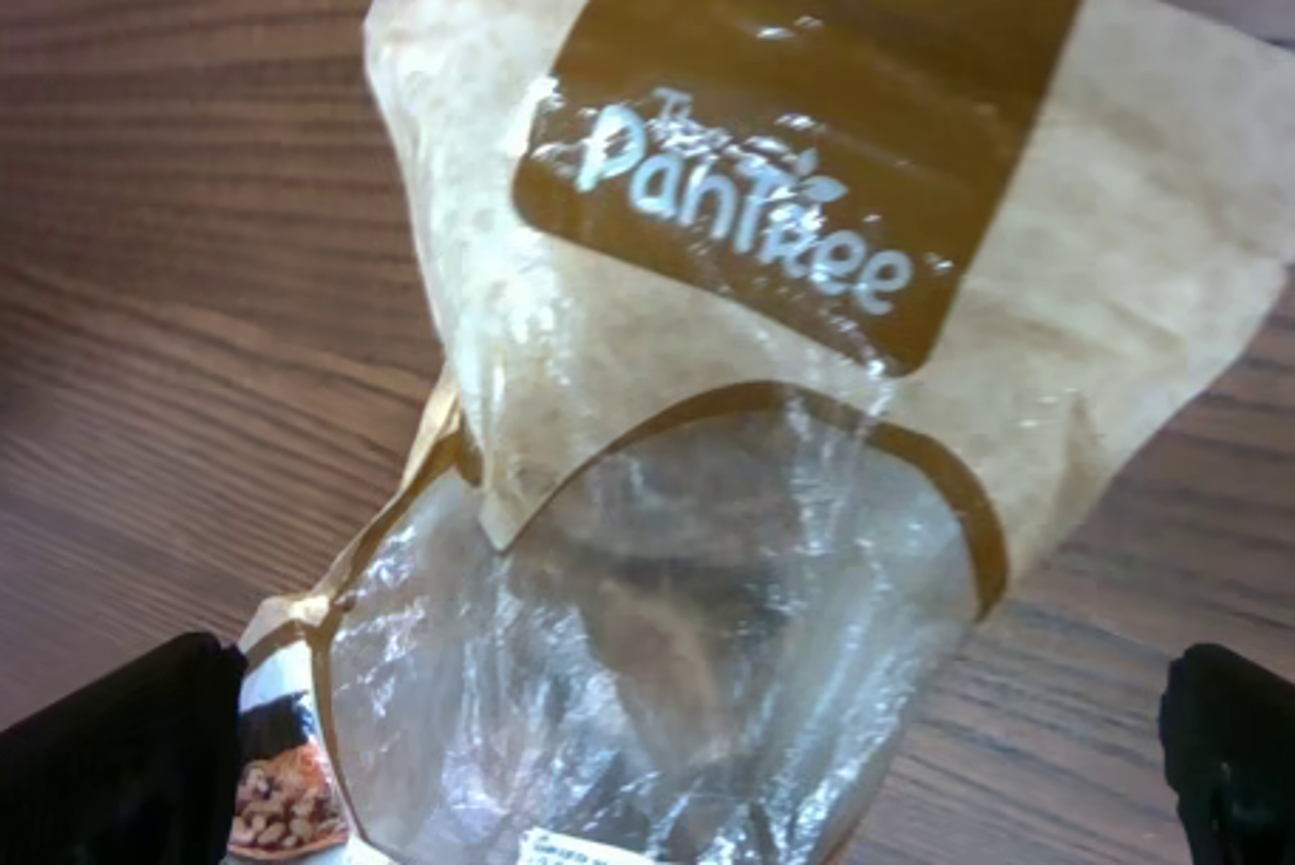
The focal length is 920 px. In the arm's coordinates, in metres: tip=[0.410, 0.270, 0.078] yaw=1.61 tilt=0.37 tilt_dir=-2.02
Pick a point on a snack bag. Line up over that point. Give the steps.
Snack bag: at (862, 194)
Spot straight below the gripper: (845, 476)
Error right in the image: about 0.002 m
Error up in the image: about 0.046 m
Image right, in the arm's axes = (cos(yaw), sin(yaw)) = (cos(1.61), sin(1.61)) = (-0.039, 0.999)
Image up, in the arm's axes = (-sin(yaw), cos(yaw)) = (-0.999, -0.039)
Move = error right * image right + error up * image up = 0.002 * (-0.039, 0.999) + 0.046 * (-0.999, -0.039) = (-0.046, 0.000) m
New position = tip + move = (0.410, 0.270) + (-0.046, 0.000) = (0.364, 0.270) m
Length of the move = sqrt((-0.046)^2 + 0.000^2) = 0.046 m
Lined up before the move (within 0.02 m)? 0.046 >= 0.02, so no
